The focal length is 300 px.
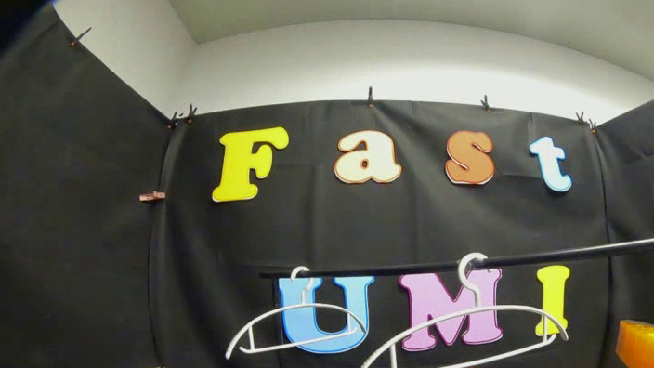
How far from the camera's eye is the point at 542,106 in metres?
1.333

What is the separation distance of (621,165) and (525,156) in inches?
19.93

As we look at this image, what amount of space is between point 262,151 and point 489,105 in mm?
1004

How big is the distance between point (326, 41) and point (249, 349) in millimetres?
2004

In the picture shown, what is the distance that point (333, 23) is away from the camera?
75.93 inches

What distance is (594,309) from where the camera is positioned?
0.686 m

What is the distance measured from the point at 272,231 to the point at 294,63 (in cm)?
131.6

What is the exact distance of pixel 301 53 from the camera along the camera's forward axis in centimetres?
180.6

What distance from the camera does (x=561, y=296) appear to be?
0.736 metres

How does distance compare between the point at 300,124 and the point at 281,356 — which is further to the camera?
the point at 300,124

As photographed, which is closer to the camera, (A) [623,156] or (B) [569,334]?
(B) [569,334]

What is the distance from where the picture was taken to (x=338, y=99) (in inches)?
47.88

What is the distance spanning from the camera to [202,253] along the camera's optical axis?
98.5 cm

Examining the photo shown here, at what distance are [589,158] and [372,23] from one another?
5.734 feet

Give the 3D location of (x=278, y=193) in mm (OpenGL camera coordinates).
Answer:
(-173, -35, -1045)

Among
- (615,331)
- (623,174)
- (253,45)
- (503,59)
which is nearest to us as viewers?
(615,331)

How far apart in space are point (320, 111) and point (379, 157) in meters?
0.339

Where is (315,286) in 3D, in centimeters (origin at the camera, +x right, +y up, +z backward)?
(-4.4, -36.1, -88.1)

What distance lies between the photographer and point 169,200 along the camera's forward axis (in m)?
1.080

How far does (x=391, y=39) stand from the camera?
1768 millimetres

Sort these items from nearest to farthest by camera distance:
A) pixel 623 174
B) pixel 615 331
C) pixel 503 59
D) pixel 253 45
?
pixel 615 331 < pixel 623 174 < pixel 503 59 < pixel 253 45

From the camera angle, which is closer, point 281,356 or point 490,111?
point 281,356

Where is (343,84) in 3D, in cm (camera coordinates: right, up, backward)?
(6.9, 66.0, -163.6)
